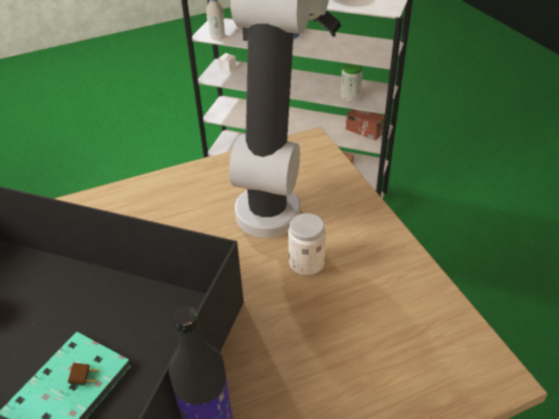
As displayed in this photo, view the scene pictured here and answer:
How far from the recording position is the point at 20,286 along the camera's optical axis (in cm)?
115.8

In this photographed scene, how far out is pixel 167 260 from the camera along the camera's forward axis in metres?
1.103

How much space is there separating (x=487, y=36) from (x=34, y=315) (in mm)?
3235

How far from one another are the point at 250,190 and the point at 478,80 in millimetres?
2350

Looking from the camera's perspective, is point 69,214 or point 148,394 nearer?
point 148,394

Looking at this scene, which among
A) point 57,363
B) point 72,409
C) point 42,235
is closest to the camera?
point 72,409

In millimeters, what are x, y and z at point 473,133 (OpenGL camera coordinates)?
(937, 368, -2807)

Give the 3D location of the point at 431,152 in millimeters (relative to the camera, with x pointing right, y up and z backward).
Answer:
(704, 266, -2704)

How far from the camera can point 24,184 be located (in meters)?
2.606

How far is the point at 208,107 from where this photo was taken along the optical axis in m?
3.029

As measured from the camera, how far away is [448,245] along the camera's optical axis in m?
2.266

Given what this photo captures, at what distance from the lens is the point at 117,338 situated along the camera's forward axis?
1062 mm

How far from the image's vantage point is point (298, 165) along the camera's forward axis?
1223 millimetres

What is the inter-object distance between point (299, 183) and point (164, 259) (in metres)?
0.409

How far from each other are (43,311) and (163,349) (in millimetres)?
260

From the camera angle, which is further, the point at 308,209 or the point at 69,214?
the point at 308,209

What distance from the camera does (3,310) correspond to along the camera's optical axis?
43.94 inches
